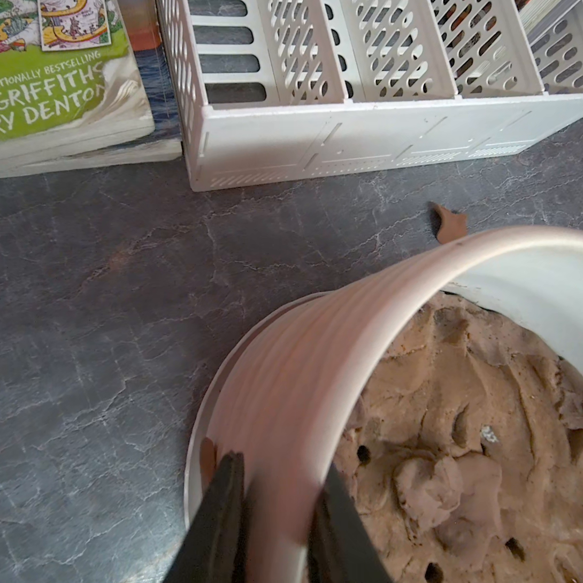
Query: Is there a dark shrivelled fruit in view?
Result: No
